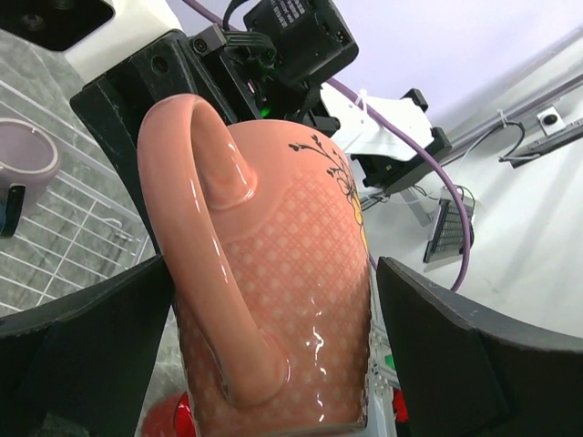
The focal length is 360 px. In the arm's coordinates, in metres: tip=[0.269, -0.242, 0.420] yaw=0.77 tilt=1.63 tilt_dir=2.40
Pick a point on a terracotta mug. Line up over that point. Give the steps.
Terracotta mug: pixel (253, 207)
Going straight down, the gripper lands at: (276, 263)
Error right in the picture: about -0.034 m
Error up in the picture: about -0.012 m (measured in the arm's xy plane; from this camera angle, the point appears above the landing spot)
Picture right, in the arm's axes = (cos(yaw), sin(yaw)) = (cos(0.77), sin(0.77)) = (0.718, 0.696)
Picture up, in the arm's axes = (-sin(yaw), cos(yaw)) = (-0.696, 0.718)
Move = error right * picture right + error up * picture up = -0.034 * (0.718, 0.696) + (-0.012) * (-0.696, 0.718) = (-0.016, -0.032) m
Target = tip + move = (0.269, -0.242) + (-0.016, -0.032) = (0.253, -0.274) m
Length of the move = sqrt((-0.016)^2 + (-0.032)^2) = 0.036 m
Already lined up (within 0.02 m)? 0.036 >= 0.02, so no
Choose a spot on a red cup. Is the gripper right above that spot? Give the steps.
Red cup: pixel (168, 419)
Going straight down, the gripper lands at: (276, 263)
Error right in the picture: about 0.140 m (measured in the arm's xy plane; from this camera angle, the point appears left of the landing spot)
Error up in the picture: about 0.028 m (measured in the arm's xy plane; from this camera angle, the point appears below the landing spot)
Picture right, in the arm's axes = (cos(yaw), sin(yaw)) = (cos(0.77), sin(0.77)) = (0.718, 0.696)
Picture up, in the arm's axes = (-sin(yaw), cos(yaw)) = (-0.696, 0.718)
Move = error right * picture right + error up * picture up = 0.140 * (0.718, 0.696) + 0.028 * (-0.696, 0.718) = (0.081, 0.118) m
Target = tip + move = (0.269, -0.242) + (0.081, 0.118) = (0.350, -0.124) m
Length of the move = sqrt(0.081^2 + 0.118^2) = 0.143 m
Lined up (within 0.02 m)? 0.143 >= 0.02, so no
